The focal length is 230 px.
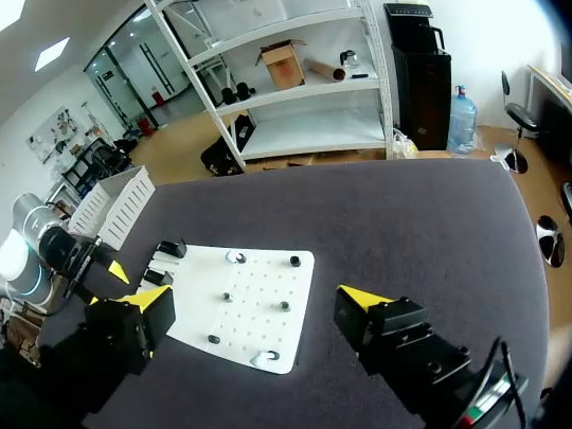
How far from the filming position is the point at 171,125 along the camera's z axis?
3.566 m

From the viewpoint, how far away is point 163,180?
2.220m

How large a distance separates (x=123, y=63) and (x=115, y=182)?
416.5cm

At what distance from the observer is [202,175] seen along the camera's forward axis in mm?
1987

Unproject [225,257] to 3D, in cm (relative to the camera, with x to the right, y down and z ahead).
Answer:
(-9.1, 6.6, 32.6)

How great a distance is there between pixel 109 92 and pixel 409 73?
4724mm

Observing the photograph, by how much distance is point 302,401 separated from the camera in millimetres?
178

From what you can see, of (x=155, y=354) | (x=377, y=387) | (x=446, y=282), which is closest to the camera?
(x=377, y=387)

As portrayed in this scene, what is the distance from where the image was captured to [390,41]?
1.087m

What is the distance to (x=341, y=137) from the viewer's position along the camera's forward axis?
4.846 ft

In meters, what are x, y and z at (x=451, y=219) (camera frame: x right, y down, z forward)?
(0.241, 0.008, 0.258)

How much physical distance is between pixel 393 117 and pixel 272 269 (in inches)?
69.47

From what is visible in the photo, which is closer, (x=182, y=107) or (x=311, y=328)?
(x=311, y=328)

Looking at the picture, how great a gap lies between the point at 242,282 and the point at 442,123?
5.195 feet

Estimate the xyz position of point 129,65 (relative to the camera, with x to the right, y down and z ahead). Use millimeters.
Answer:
(-2776, -2791, 2669)

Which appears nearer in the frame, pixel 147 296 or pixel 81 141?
pixel 147 296

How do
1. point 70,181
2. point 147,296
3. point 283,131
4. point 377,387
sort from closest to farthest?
point 147,296 → point 377,387 → point 283,131 → point 70,181

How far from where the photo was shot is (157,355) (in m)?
0.245

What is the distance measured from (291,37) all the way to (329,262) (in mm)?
1611

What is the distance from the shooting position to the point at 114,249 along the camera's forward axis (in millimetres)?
424

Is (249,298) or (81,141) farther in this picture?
(81,141)

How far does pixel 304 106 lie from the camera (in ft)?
5.744

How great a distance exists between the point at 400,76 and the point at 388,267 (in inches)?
58.95
